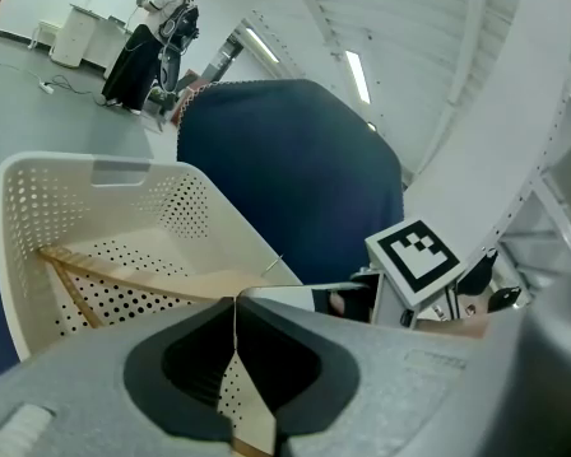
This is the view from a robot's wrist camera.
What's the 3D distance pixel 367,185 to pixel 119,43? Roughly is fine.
approximately 348 cm
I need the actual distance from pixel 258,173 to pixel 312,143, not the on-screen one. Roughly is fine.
approximately 11 cm
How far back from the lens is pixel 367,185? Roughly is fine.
approximately 33 cm
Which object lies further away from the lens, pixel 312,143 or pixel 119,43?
pixel 119,43
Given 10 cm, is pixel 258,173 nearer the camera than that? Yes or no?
no
